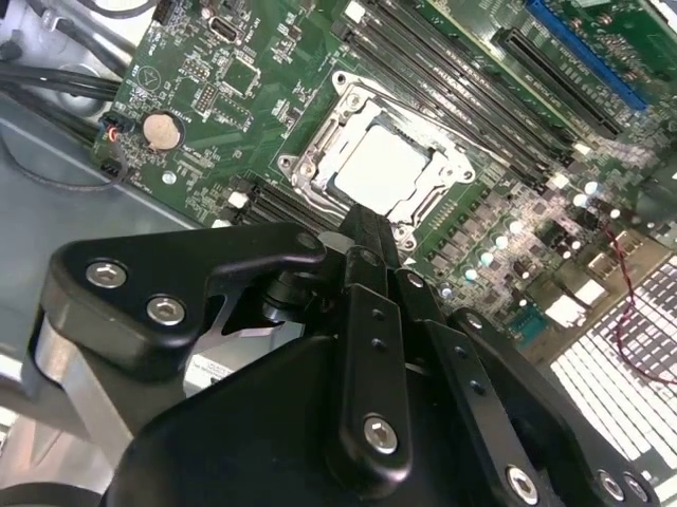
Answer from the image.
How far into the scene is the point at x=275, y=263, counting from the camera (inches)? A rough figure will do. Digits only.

4

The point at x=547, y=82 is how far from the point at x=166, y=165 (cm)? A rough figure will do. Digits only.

22

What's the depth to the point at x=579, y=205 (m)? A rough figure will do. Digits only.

0.27

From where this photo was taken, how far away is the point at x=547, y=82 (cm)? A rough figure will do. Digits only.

23

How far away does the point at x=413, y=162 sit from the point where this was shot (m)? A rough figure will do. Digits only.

0.24

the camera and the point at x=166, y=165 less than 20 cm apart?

Nope

